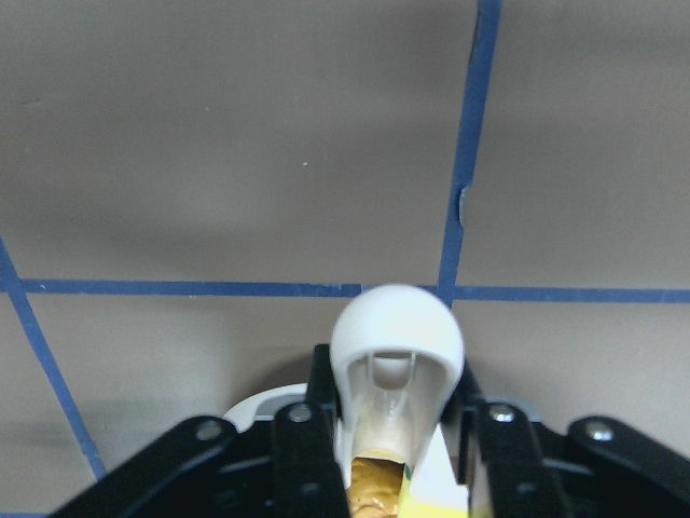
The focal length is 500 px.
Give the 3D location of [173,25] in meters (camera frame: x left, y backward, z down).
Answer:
(0.074, -0.208, -0.097)

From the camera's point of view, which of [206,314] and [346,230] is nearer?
[346,230]

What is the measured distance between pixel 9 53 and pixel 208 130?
0.09 meters

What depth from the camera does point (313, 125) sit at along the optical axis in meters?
0.23

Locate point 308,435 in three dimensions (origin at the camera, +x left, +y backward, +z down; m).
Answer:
(0.008, -0.099, 0.035)

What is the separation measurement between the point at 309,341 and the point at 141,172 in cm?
13.1

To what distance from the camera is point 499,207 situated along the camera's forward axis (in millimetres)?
248

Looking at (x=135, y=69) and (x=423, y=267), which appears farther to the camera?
(x=423, y=267)

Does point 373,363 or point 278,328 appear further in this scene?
point 278,328

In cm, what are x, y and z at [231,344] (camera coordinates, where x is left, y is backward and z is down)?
(7.0, -29.4, 5.2)

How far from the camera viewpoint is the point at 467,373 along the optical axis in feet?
0.45

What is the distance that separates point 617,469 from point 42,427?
0.36 meters

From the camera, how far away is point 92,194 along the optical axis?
24.7cm

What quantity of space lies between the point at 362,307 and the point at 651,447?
71 millimetres

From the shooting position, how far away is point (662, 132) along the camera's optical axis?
0.746ft

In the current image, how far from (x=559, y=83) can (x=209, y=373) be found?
246 millimetres

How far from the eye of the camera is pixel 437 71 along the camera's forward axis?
0.21 metres

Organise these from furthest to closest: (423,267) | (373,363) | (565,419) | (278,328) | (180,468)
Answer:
(565,419)
(278,328)
(423,267)
(373,363)
(180,468)

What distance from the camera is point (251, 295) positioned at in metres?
0.28

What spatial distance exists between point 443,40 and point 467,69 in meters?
0.02

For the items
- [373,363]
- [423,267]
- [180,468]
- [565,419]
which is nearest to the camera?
[180,468]

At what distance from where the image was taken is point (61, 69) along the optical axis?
8.56 inches

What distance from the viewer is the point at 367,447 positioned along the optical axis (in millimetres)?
168
